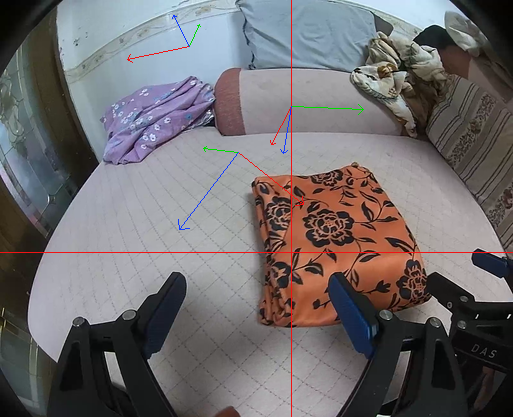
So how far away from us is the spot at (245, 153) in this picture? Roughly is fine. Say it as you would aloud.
nineteen inches
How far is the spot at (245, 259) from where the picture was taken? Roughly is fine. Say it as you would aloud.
eleven inches
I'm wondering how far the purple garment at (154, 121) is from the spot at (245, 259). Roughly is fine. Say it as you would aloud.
twenty-two inches
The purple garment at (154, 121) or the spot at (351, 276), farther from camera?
the purple garment at (154, 121)
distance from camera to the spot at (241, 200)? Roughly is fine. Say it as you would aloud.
fourteen inches
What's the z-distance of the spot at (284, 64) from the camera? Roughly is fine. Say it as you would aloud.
twenty-three inches
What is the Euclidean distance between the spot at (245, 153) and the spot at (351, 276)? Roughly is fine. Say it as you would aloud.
fifteen inches
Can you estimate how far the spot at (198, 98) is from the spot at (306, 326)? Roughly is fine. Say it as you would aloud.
twenty-seven inches
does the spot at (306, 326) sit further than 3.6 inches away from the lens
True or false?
true
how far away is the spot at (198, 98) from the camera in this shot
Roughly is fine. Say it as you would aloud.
twenty-two inches
